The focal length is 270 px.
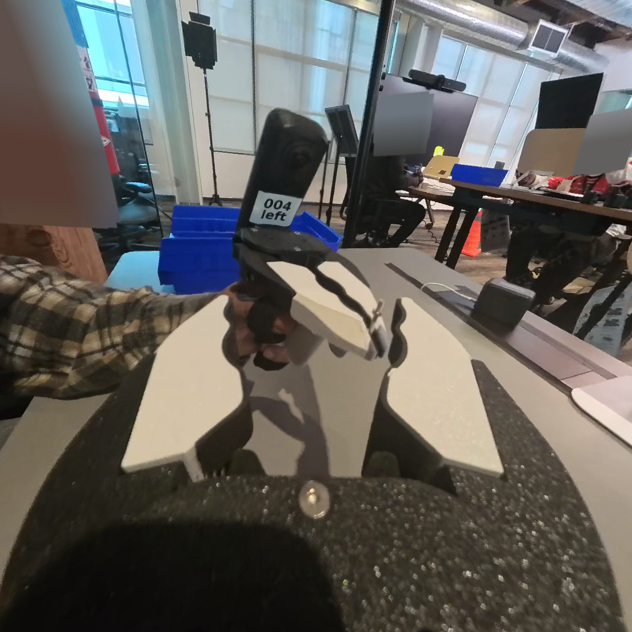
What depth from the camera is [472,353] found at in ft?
1.29

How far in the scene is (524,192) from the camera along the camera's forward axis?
1478 mm

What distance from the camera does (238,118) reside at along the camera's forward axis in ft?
13.44

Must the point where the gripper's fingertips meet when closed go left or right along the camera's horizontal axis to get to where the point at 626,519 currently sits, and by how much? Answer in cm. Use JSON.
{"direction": "right", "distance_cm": 25.7}

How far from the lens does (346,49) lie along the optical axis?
4.09 meters

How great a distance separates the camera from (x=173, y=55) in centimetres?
331.0

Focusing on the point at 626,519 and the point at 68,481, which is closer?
the point at 68,481

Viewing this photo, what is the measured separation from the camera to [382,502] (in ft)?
0.16

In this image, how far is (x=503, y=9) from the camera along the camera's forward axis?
163.68 inches

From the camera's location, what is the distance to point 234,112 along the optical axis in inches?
159.25

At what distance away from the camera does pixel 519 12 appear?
4130 millimetres

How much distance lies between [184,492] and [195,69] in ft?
16.67

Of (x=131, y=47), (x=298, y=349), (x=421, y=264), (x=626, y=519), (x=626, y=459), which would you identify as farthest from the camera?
(x=131, y=47)

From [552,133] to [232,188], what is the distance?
4.23m

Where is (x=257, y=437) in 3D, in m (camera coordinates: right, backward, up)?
(-0.055, -0.246, -0.113)

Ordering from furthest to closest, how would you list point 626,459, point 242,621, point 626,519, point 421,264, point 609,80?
1. point 609,80
2. point 421,264
3. point 626,459
4. point 626,519
5. point 242,621

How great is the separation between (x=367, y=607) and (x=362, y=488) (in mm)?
16

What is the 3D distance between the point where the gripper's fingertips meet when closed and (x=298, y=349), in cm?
4.7

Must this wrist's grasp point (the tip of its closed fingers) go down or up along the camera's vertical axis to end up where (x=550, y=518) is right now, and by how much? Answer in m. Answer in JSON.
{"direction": "down", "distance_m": 0.048}

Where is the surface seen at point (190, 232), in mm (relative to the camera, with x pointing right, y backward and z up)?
(-264, -555, 174)

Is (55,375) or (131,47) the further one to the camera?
(131,47)

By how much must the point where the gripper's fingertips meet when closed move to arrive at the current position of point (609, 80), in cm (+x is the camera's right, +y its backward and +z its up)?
(527.2, -462.0, 421.6)

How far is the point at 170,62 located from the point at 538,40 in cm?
548.7

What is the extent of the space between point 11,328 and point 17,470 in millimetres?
135

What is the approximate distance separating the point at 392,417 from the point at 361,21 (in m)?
5.95

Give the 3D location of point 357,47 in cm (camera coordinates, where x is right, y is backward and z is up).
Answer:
(64.8, -412.6, 417.7)

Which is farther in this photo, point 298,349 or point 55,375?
point 55,375
